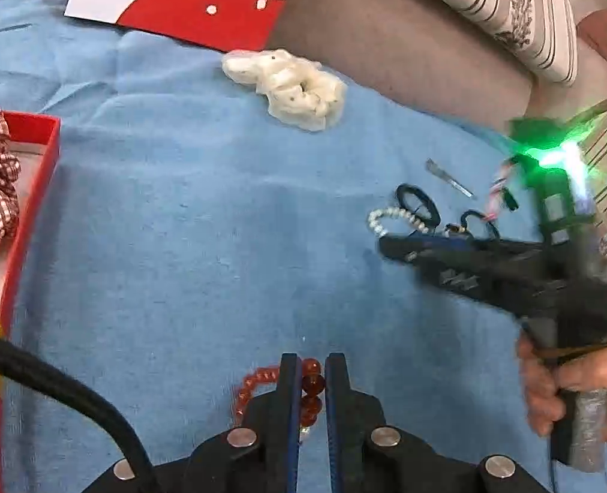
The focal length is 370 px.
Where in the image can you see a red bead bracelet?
[311, 390]

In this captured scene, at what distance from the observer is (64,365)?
13.5cm

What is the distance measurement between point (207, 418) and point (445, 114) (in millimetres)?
617

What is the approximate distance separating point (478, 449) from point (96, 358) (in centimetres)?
24.5

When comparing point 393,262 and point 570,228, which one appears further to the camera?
point 393,262

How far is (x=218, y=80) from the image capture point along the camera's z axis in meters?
0.320

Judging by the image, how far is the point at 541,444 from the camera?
9.35 inches

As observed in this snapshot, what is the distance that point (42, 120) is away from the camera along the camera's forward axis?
166 mm

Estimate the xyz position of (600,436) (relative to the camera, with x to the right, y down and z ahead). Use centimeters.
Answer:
(17.7, 11.0, 14.4)

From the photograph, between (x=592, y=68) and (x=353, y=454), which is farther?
(x=592, y=68)

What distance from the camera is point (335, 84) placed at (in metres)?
0.350

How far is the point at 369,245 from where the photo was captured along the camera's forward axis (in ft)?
0.910

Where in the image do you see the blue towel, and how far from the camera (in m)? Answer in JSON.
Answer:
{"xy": [197, 204], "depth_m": 0.222}

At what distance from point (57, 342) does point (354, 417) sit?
0.450 feet

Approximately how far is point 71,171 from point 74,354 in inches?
4.53

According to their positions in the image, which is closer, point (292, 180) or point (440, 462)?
point (440, 462)

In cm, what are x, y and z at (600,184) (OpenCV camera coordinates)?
(61.4, -14.1, 57.8)

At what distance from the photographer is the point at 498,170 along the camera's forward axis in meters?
0.543

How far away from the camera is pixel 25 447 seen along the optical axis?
0.342ft
